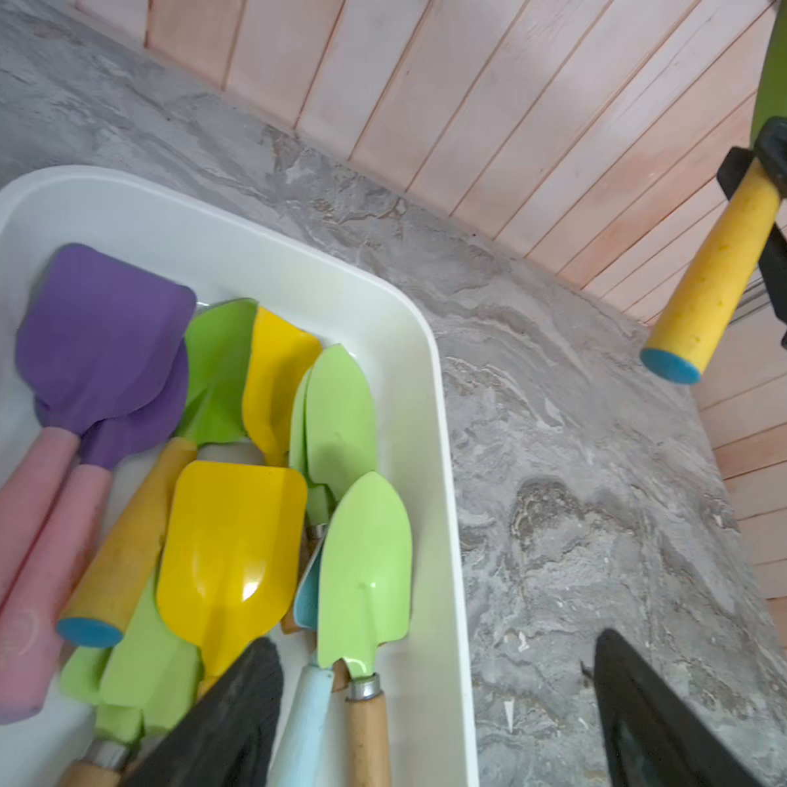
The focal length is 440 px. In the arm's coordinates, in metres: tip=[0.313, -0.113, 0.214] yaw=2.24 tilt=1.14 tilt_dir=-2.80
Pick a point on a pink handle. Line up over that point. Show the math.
Pink handle: at (16, 625)
Where the gripper would land: (224, 683)
Offset right in the image ~ -0.089 m
Offset up in the image ~ 0.016 m
Image right, in the arm's axes = (cos(yaw), sin(yaw)) = (cos(2.24), sin(2.24)) = (-0.620, 0.784)
Image up, in the arm's axes = (-sin(yaw), cos(yaw)) = (-0.784, -0.620)
Move = offset right * image right + offset up * image up = -0.089 * (-0.620, 0.784) + 0.016 * (-0.784, -0.620) = (0.043, -0.080) m
Goal = tip + move = (0.313, -0.113) + (0.043, -0.080) = (0.356, -0.193) m
Length of the move = sqrt(0.043**2 + (-0.080)**2) = 0.091 m
Lined up before moving (within 0.02 m)? 0.091 >= 0.02, so no
